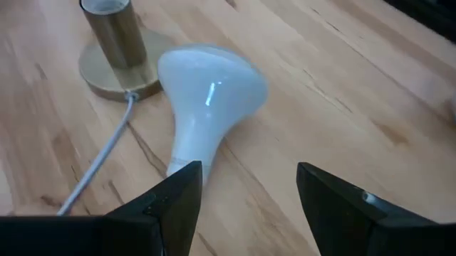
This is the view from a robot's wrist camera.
You point straight at the bulb after moving 2 cm to the left and 3 cm up.
To line the gripper up with the round disc, it needs to move 12 cm to the left.
The distance from the camera to the bulb comes out to 15 cm.
